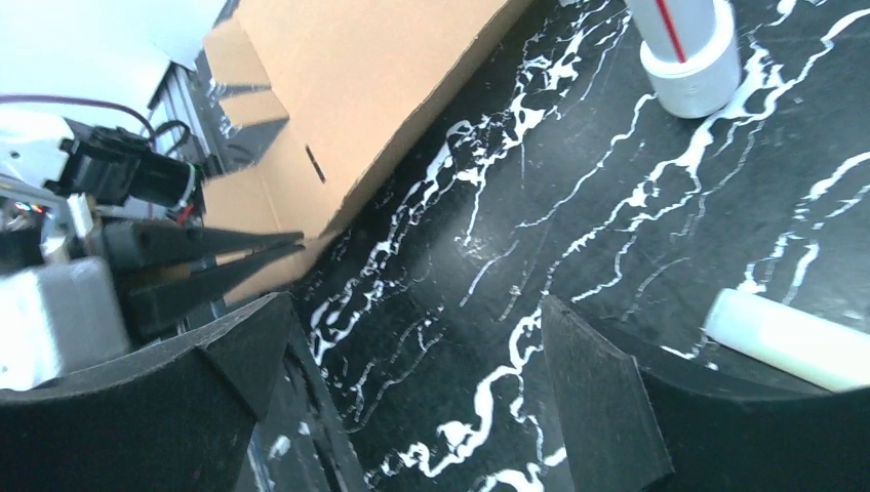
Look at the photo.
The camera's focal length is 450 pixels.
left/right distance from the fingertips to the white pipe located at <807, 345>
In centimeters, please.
Right by 14.5 cm
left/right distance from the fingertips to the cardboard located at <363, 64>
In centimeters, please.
Left by 5.1 cm
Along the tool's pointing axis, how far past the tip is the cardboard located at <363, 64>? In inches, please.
11.4 in
